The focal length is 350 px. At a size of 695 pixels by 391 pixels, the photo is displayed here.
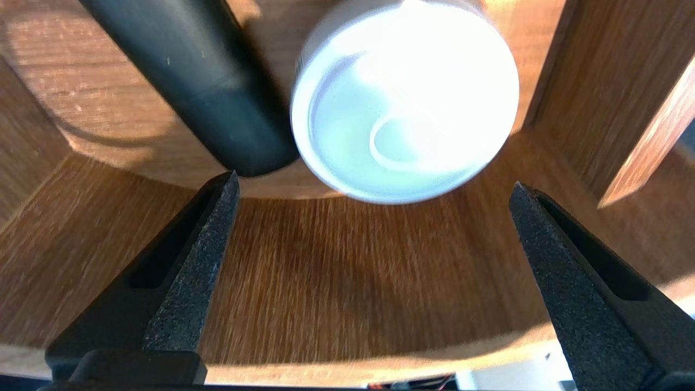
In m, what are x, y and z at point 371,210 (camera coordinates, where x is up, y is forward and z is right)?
(-0.006, 0.203, 0.013)

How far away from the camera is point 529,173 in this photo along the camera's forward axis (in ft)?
0.539

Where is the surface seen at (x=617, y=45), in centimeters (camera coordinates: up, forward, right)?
(5.5, 12.4, 9.5)

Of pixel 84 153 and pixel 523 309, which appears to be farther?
pixel 84 153

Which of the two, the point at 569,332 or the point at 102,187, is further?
the point at 102,187

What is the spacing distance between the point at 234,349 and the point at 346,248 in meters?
0.072

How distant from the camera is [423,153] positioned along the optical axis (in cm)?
12.3

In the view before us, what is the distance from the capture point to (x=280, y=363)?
150mm

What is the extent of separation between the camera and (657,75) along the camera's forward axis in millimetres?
108

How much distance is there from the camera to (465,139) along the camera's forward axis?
11.9 centimetres

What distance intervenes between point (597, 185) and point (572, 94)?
0.042 meters

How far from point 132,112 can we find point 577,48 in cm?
20.8

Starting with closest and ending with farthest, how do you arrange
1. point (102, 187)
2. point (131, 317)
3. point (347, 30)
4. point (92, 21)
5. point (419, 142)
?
1. point (131, 317)
2. point (347, 30)
3. point (419, 142)
4. point (92, 21)
5. point (102, 187)

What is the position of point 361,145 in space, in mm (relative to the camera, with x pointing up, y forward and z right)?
(18, 120, 4)

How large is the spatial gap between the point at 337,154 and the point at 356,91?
2.5cm

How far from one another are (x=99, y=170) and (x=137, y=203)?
2.8 cm

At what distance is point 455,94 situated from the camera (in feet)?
0.350

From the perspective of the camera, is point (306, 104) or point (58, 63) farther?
point (58, 63)

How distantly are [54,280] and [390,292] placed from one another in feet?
0.484

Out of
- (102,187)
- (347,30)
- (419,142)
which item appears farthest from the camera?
(102,187)

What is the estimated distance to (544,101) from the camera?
0.561 ft

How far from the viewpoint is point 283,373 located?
14.9 centimetres

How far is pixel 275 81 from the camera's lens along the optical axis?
0.541ft
